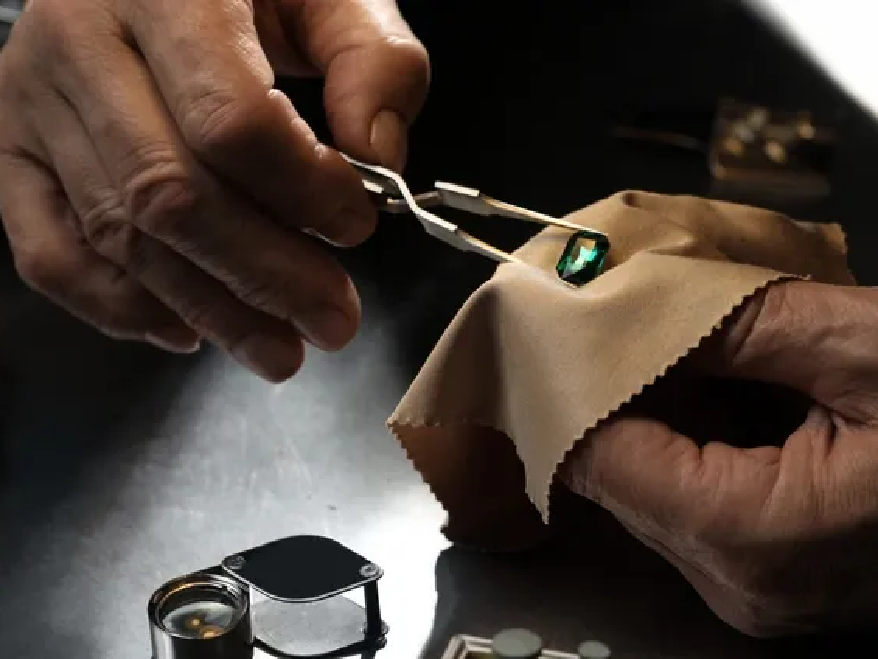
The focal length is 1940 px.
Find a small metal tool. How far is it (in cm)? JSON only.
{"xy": [457, 201], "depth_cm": 58.8}
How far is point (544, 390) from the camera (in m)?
0.522
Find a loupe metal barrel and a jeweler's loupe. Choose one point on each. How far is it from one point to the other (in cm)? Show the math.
Loupe metal barrel: at (201, 630), depth ~ 53.8 cm
Jeweler's loupe: at (224, 606), depth ~ 54.6 cm
Gap in the image plane ~ 0.8 cm
Depth gap = 54.6 - 53.8 = 0.8 cm
Straight-line distance = sqrt(gap in the image plane**2 + depth gap**2) = sqrt(0.8**2 + 0.8**2) = 1.1 cm
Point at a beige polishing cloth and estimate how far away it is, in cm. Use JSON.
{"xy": [585, 347], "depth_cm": 51.6}
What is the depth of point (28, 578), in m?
0.574
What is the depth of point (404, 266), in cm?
75.6
